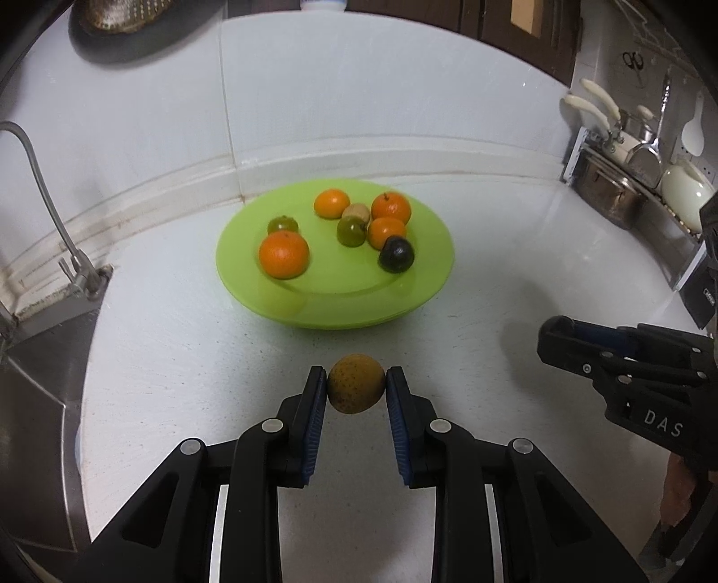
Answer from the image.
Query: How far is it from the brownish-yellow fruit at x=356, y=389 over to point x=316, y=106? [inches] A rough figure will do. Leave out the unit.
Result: 13
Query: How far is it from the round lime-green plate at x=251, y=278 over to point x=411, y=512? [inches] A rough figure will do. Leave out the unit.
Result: 8
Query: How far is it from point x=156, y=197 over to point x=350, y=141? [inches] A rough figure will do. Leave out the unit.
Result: 11
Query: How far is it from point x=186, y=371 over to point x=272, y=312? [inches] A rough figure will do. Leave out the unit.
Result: 3
